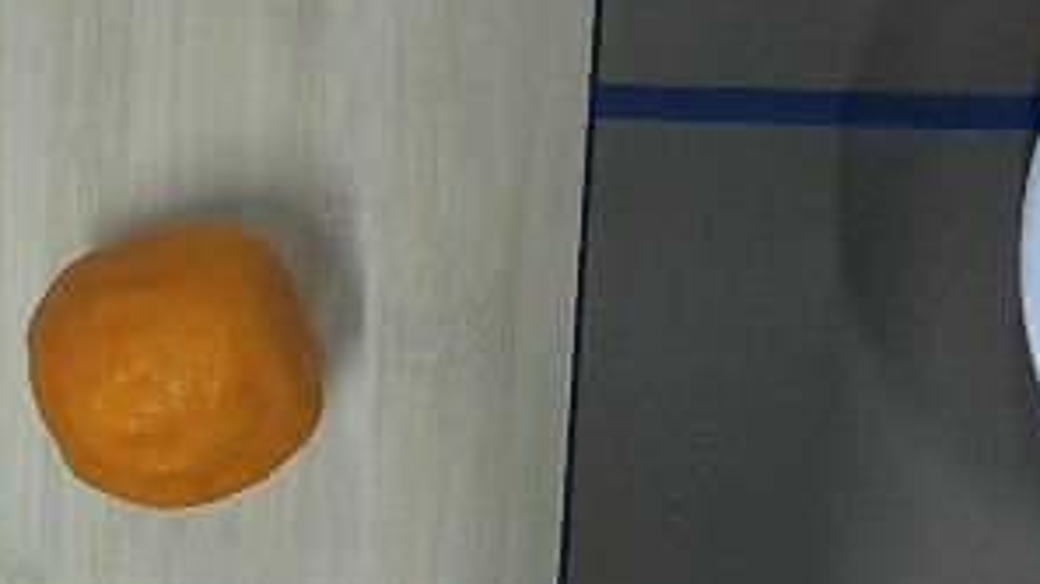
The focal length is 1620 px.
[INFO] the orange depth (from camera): 40.1 cm
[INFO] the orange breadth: 7.4 cm
